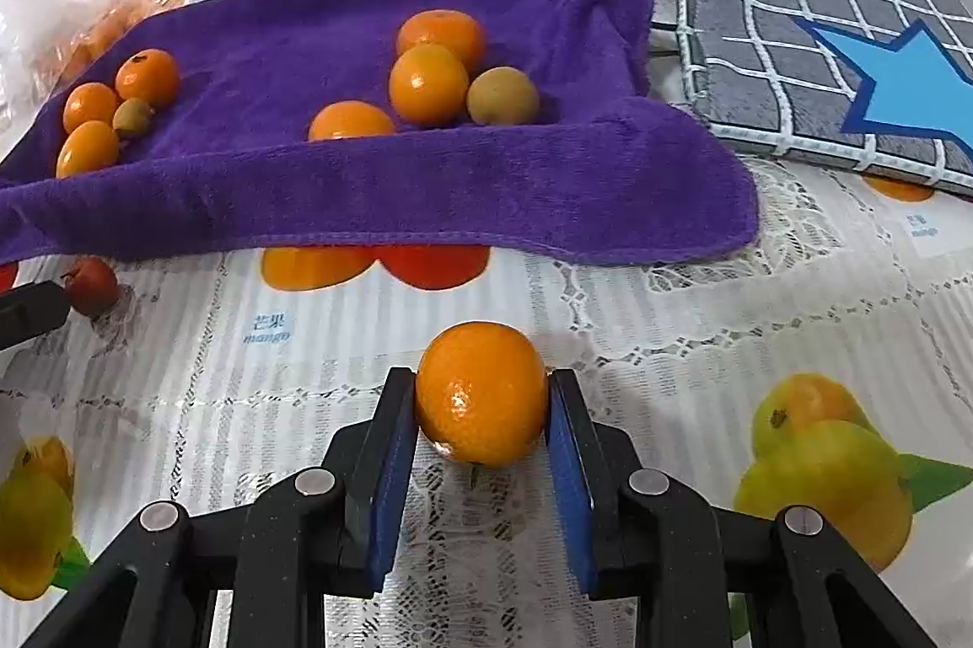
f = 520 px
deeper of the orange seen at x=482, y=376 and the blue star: The blue star
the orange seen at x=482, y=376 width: 2.8 cm
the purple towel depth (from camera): 14.6 cm
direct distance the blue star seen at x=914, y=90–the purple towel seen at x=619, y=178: 19.1 cm
